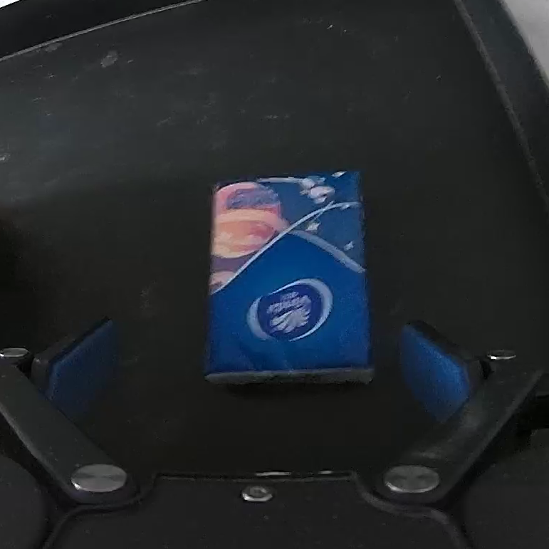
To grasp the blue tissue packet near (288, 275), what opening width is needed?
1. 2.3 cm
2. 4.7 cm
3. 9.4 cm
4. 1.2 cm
2. 4.7 cm
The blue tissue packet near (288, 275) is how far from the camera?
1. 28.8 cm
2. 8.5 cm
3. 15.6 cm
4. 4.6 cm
3. 15.6 cm
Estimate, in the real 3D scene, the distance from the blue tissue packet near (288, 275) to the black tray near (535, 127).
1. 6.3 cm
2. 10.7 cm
2. 10.7 cm
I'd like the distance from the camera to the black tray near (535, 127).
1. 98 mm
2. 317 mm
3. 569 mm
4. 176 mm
4. 176 mm
